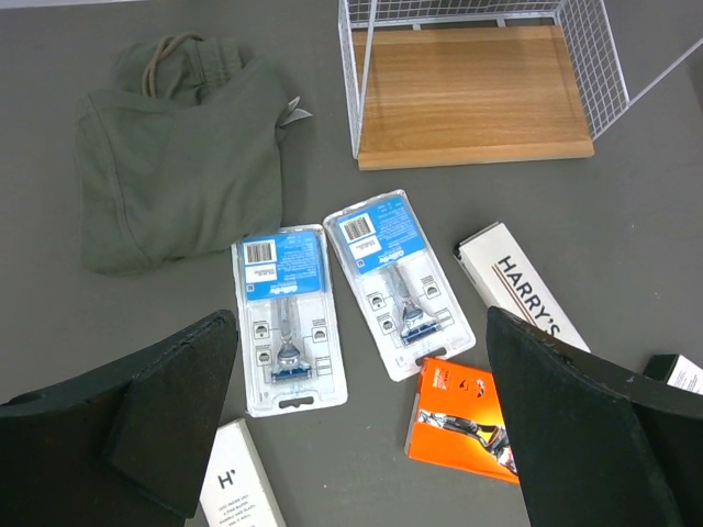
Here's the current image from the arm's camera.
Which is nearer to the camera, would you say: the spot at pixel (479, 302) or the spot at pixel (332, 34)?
the spot at pixel (479, 302)
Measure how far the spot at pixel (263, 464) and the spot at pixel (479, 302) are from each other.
roughly 0.287 meters
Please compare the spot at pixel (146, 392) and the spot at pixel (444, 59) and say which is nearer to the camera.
the spot at pixel (146, 392)
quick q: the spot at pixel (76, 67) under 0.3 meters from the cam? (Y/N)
N
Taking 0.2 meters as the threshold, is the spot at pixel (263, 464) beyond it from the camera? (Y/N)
Y
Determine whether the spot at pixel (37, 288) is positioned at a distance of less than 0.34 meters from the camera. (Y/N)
N
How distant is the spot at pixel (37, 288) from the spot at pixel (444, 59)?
roughly 0.545 meters
